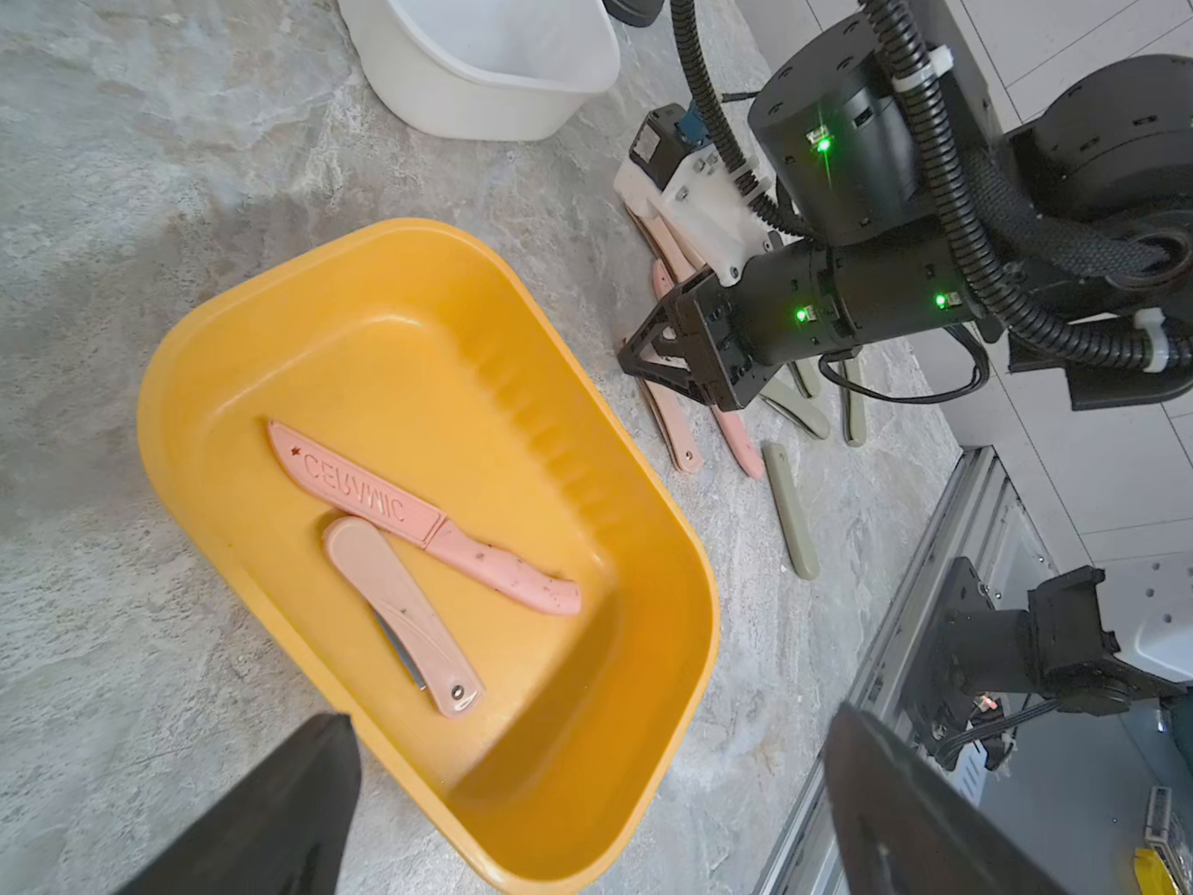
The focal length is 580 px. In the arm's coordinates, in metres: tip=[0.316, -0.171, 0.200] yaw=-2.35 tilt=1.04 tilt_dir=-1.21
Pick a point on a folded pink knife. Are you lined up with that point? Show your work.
Folded pink knife: pixel (401, 613)
Spot straight below the gripper: (330, 705)
Offset right in the image ≈ 0.021 m
Offset up in the image ≈ 0.033 m
Image right, in the arm's axes = (cos(yaw), sin(yaw)) = (cos(-2.35), sin(-2.35)) = (-0.703, -0.711)
Image up, in the arm's axes = (-sin(yaw), cos(yaw)) = (0.711, -0.703)
Move = offset right × image right + offset up × image up = 0.021 × (-0.703, -0.711) + 0.033 × (0.711, -0.703) = (0.009, -0.038) m
New position = tip + move = (0.316, -0.171) + (0.009, -0.038) = (0.325, -0.209) m
Distance to move = √(0.009² + (-0.038)²) = 0.039 m
Lined up (within 0.02 m)? 0.039 ≥ 0.02, so no
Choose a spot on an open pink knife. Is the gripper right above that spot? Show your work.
Open pink knife: pixel (418, 518)
Spot straight below the gripper: (330, 705)
Offset right in the image ≈ 0.023 m
Offset up in the image ≈ 0.072 m
Image right, in the arm's axes = (cos(yaw), sin(yaw)) = (cos(-2.35), sin(-2.35)) = (-0.703, -0.711)
Image up, in the arm's axes = (-sin(yaw), cos(yaw)) = (0.711, -0.703)
Move = offset right × image right + offset up × image up = 0.023 × (-0.703, -0.711) + 0.072 × (0.711, -0.703) = (0.035, -0.067) m
New position = tip + move = (0.316, -0.171) + (0.035, -0.067) = (0.351, -0.238) m
Distance to move = √(0.035² + (-0.067)²) = 0.076 m
Lined up (within 0.02 m)? 0.076 ≥ 0.02, so no
